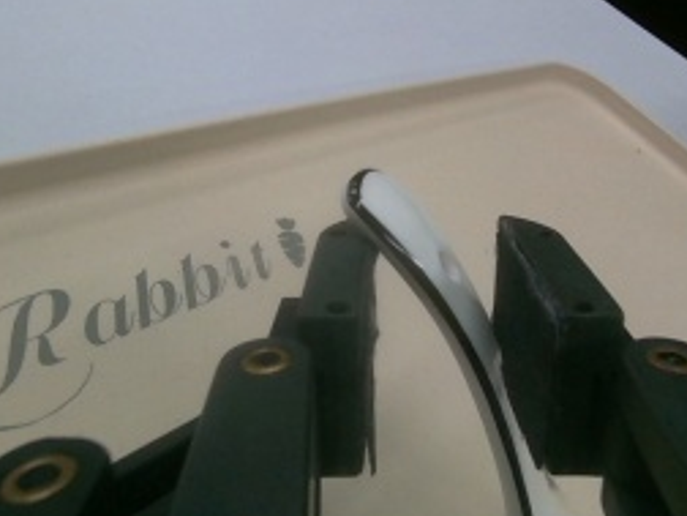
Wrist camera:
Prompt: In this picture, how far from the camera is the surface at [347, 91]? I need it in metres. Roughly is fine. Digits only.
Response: 0.26

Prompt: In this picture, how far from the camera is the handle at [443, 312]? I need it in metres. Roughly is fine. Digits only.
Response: 0.10

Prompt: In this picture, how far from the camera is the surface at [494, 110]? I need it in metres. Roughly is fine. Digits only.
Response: 0.29

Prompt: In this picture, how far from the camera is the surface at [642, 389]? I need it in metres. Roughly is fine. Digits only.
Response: 0.07

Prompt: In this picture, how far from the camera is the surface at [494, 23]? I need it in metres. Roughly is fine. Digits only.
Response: 0.38

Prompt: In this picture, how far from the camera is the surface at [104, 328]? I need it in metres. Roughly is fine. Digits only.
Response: 0.15

